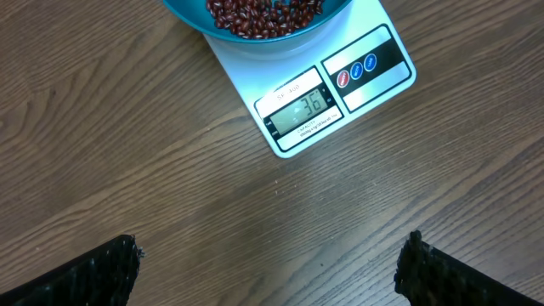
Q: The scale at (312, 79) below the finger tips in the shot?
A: No.
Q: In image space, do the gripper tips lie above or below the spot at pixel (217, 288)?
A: The gripper tips appear above the spot at pixel (217, 288) in the picture.
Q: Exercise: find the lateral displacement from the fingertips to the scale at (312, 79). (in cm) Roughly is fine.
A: Approximately 4 cm right.
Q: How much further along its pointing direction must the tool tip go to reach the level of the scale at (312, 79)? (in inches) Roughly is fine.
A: 7 in.
